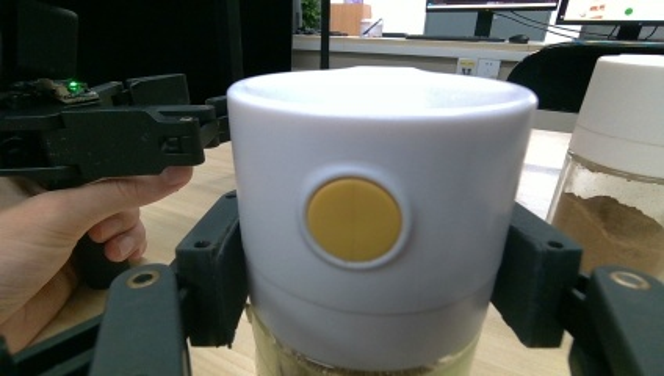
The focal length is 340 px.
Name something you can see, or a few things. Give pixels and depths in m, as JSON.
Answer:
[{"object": "jar", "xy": [368, 235], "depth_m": 0.057}]

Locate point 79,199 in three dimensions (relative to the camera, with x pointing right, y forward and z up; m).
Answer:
(-0.107, 0.144, -0.006)

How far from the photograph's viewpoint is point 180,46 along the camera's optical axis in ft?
4.671

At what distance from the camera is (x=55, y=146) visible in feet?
0.451

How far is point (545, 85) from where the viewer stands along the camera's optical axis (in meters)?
0.858

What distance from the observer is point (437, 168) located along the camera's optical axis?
5.3 centimetres

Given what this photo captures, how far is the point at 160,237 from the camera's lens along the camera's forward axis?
0.248 metres

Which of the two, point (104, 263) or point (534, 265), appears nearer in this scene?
point (534, 265)

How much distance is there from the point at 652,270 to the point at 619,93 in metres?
0.097

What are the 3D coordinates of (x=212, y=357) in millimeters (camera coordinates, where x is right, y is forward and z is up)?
(-55, 157, -79)

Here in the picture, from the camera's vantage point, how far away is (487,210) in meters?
0.061

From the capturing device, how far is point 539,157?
16.61 inches

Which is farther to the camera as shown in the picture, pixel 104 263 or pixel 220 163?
pixel 220 163

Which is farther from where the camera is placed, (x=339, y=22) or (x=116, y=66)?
(x=339, y=22)

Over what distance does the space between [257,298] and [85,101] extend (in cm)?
13.8

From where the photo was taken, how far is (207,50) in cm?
153.6

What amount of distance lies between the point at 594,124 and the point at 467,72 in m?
1.444

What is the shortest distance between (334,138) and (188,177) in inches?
5.16
